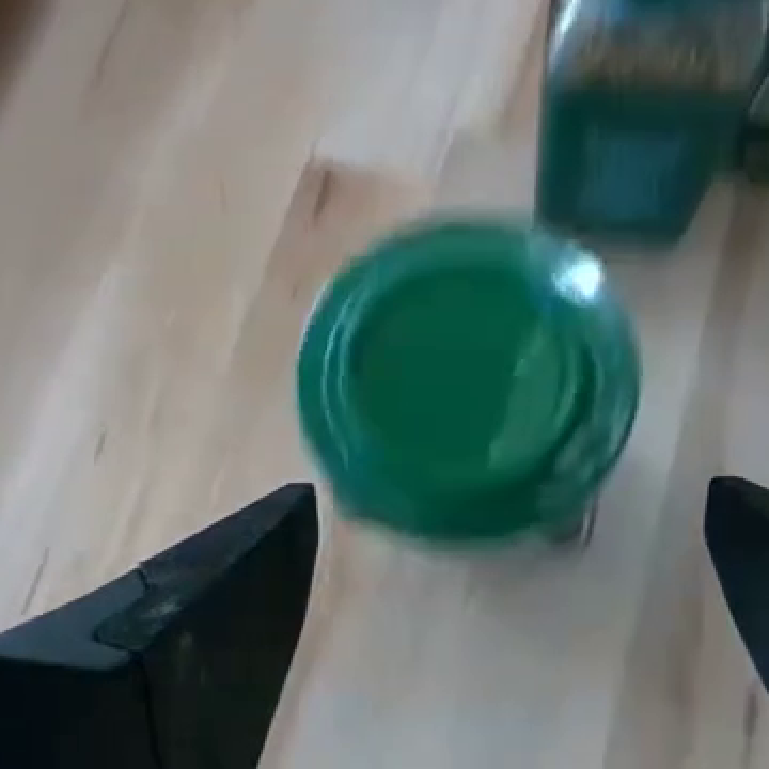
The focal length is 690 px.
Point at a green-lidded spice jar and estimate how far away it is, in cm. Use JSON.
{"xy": [652, 60], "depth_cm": 12.6}
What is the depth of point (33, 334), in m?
0.22
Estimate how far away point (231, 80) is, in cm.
23.6
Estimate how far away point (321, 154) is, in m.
0.22
